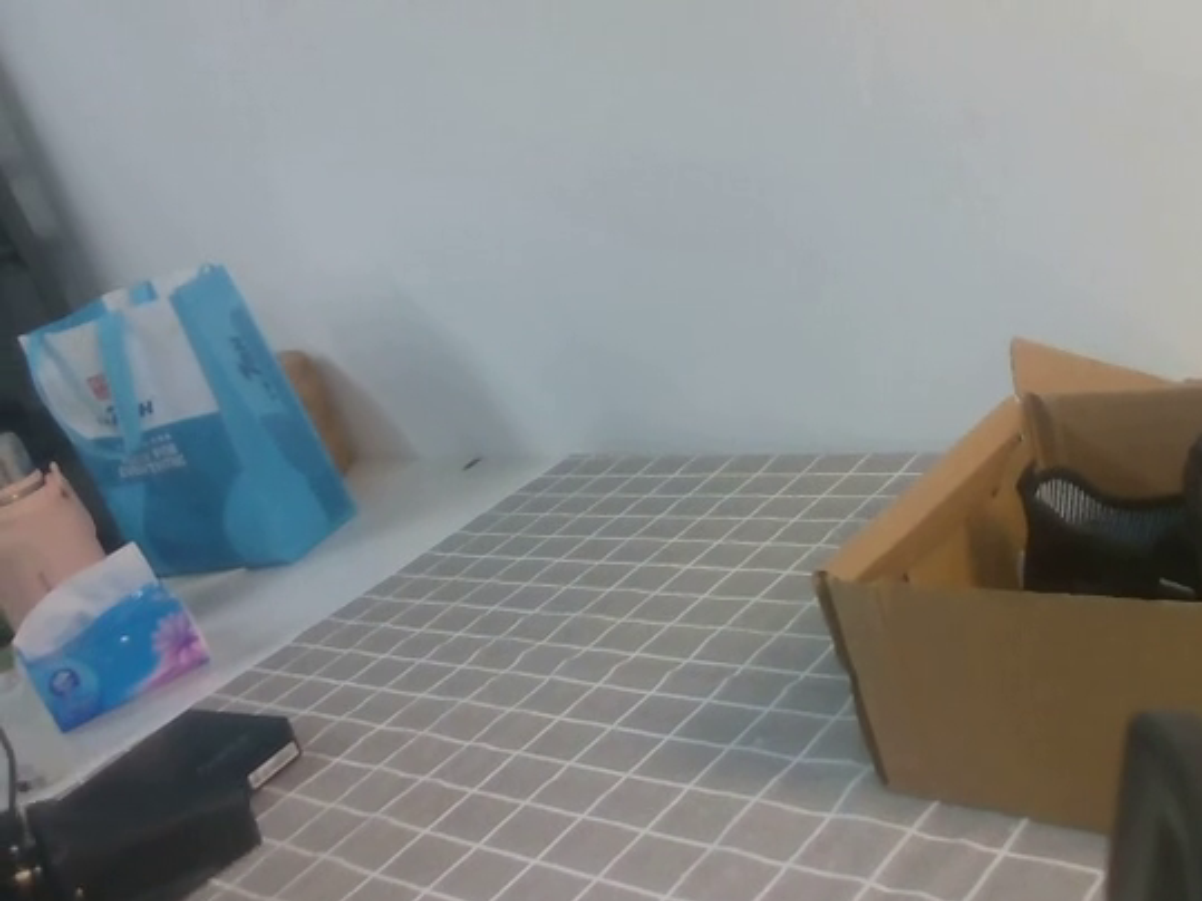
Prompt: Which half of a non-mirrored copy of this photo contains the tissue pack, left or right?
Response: left

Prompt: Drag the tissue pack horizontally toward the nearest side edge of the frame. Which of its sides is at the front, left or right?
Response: left

